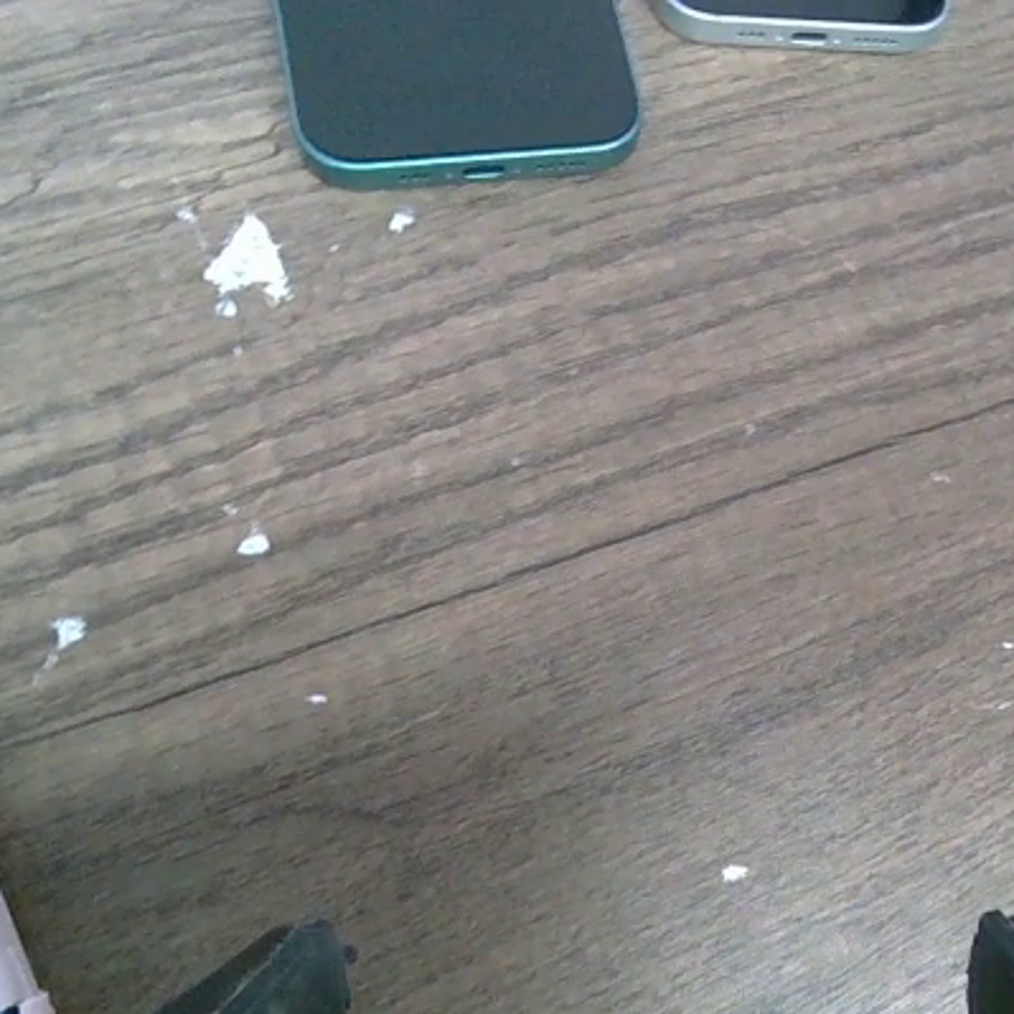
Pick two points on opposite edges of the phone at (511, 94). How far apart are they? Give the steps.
True size ≈ 7.0 cm
Opposite edges: (290, 94), (636, 94)
Size in the image = 636 - 290 = 346 px
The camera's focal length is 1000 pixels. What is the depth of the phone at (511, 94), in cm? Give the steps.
Distance from the camera = focal length * true size / size in the image = 1000 * 7.0 / 346 = 20.2 cm
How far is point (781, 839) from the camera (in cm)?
17.8
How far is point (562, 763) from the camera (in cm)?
17.5
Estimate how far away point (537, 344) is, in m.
0.197
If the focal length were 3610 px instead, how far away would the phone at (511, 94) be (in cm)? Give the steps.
Distance from the camera = focal length * true size / size in the image = 3610 * 7.0 / 346 = 73.0 cm
